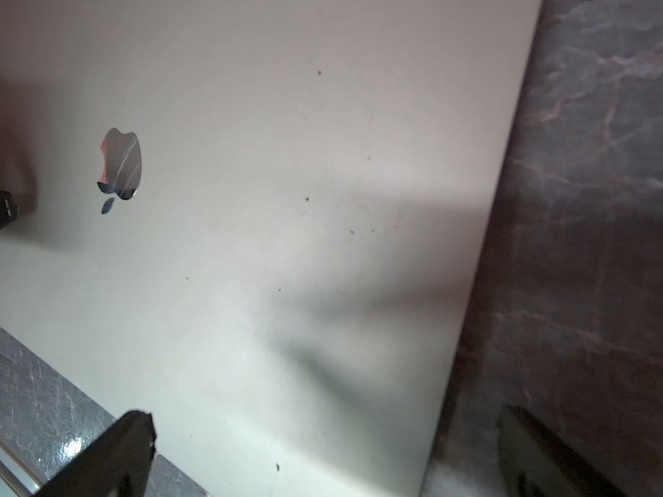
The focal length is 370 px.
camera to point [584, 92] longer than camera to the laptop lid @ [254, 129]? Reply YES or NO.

NO.

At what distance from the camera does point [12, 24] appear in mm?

204

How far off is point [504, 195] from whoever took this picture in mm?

110

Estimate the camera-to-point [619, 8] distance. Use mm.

96

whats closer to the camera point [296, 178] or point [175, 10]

point [296, 178]

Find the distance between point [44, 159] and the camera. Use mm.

190

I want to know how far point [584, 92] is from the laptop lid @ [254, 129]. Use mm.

101

